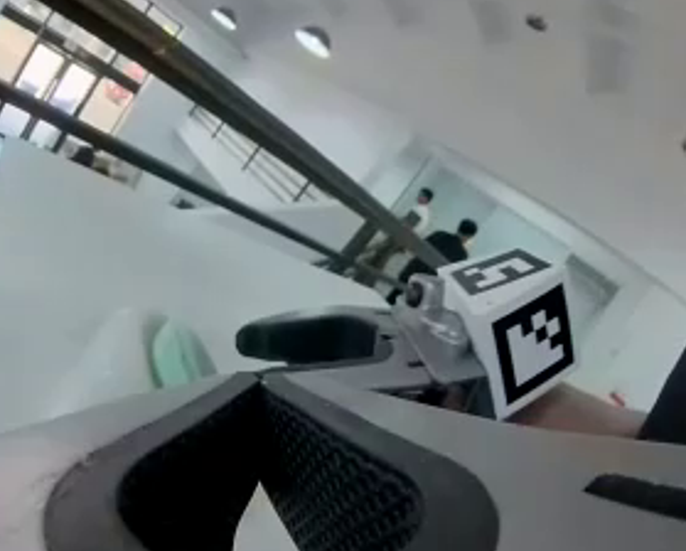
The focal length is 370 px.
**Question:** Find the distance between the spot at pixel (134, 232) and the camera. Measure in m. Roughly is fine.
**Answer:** ~0.46 metres.

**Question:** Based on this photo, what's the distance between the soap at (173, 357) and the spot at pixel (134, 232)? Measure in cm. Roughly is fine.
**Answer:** ~33 centimetres.

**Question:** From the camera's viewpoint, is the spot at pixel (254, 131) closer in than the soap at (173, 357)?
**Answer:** No.

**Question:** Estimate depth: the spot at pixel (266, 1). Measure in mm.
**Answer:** ~5271 millimetres.

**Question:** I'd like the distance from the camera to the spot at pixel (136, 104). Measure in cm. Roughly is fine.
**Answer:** ~532 centimetres.

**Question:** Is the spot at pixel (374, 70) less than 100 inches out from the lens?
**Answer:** No.

